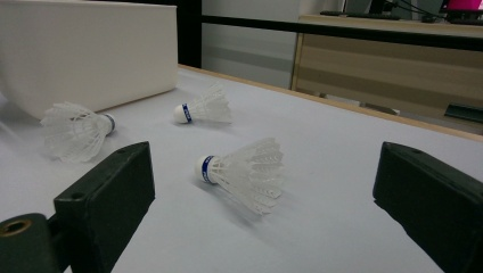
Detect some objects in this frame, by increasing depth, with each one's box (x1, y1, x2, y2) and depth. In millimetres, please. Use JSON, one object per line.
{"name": "white shuttlecock", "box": [195, 138, 284, 215], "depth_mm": 208}
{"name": "white shuttlecock", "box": [40, 102, 115, 163], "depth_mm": 259}
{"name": "white shuttlecock", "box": [173, 83, 231, 123], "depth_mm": 333}
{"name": "white plastic box", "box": [0, 0, 178, 118], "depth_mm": 336}

